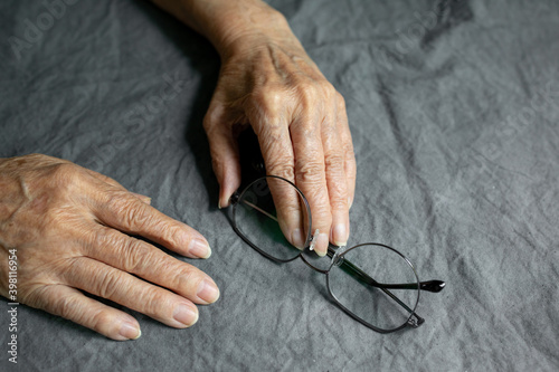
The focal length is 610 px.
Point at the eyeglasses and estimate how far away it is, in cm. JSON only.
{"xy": [346, 269], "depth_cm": 35.8}
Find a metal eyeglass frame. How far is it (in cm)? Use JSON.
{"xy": [342, 263], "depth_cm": 35.8}
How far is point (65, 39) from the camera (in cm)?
45.5
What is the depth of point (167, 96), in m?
0.44
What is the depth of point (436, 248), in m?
0.37
